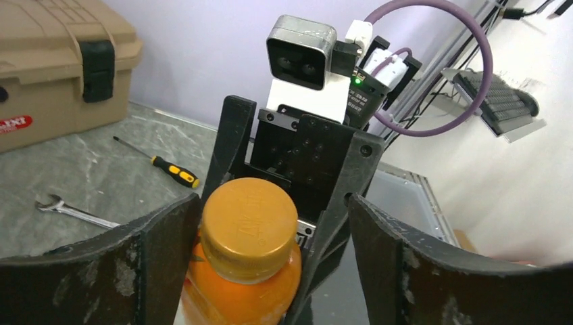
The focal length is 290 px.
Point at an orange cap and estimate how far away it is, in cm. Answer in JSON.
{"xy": [249, 210], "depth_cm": 11.9}
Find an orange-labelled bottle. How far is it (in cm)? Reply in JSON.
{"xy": [241, 284], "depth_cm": 12.1}
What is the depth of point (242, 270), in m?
0.112
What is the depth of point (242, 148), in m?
0.205
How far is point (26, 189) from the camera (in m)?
0.457
